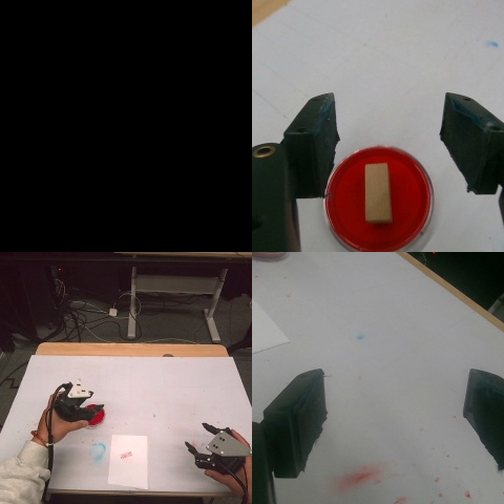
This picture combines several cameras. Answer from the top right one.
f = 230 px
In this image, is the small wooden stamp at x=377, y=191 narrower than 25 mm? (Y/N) Y.
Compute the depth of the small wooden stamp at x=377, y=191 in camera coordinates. 14.1 cm.
